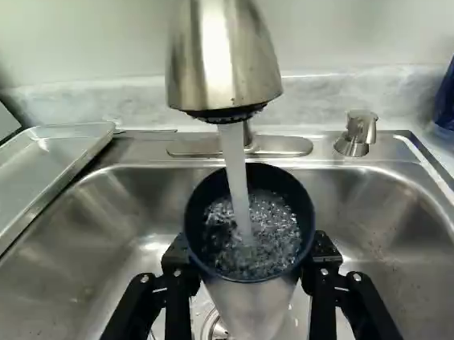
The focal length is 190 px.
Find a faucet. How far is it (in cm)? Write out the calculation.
Position in the image: (355, 140)
Endpoints: (346, 128), (375, 140)
Size in pixels = √((375 − 346)² + (140 − 128)²) = 31 px
Physical size ≈ 4.5 cm
Depth = focal length × physical size ÷ size in pixels = 190 × 4.5 ÷ 31 = 27.6 cm
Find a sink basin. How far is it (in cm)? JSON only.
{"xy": [399, 229], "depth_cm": 28.5}
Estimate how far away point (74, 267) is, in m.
0.303
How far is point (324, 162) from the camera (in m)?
0.305
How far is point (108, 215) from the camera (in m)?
0.358
